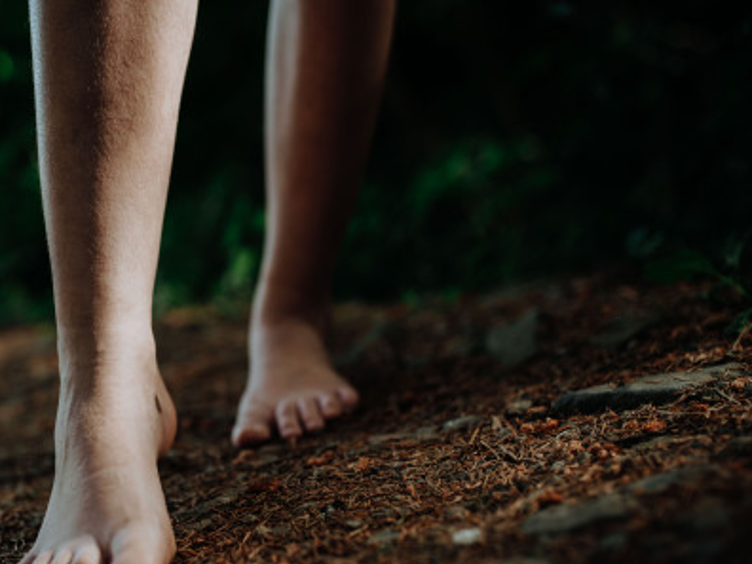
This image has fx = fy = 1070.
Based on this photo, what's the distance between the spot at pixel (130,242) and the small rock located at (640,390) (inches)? 16.3 in
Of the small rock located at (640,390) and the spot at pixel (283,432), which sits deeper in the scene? The spot at pixel (283,432)
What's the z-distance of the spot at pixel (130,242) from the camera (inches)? 31.5 in
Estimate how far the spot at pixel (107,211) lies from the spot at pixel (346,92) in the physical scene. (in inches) 14.9 in
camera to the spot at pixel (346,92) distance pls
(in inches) 42.1 in
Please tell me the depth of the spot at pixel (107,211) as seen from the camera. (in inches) 31.0 in
